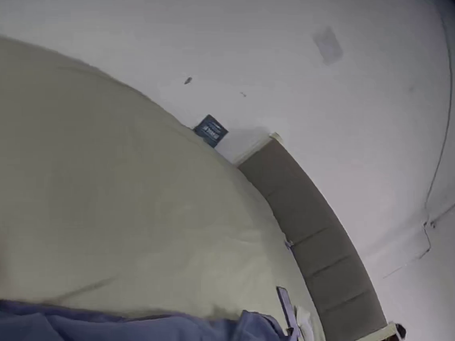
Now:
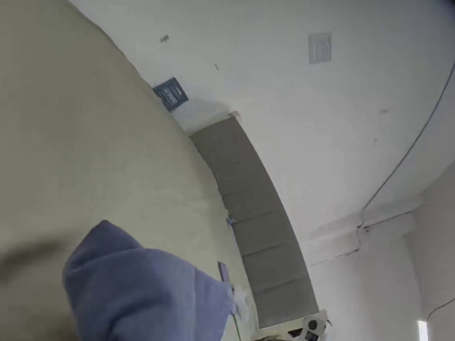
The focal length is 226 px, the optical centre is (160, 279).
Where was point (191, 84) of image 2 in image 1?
[227, 117]
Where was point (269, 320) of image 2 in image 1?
[337, 340]
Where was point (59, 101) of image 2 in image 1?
[100, 167]
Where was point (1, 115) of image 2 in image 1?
[55, 189]
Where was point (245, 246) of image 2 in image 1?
[307, 267]
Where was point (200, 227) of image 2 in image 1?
[253, 254]
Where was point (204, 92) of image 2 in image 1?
[241, 121]
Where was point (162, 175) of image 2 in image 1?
[206, 211]
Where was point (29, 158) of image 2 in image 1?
[81, 219]
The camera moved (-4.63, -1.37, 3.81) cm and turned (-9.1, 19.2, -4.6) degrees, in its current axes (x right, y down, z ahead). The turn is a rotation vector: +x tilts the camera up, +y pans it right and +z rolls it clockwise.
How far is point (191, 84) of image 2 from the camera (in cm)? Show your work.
Same point in image 1: (227, 117)
Lens distortion: too large to triangulate
Depth ~ 86.2 cm
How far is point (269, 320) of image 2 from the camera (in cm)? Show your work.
Same point in image 1: (337, 340)
Lens distortion: too large to triangulate
Depth ~ 89.2 cm
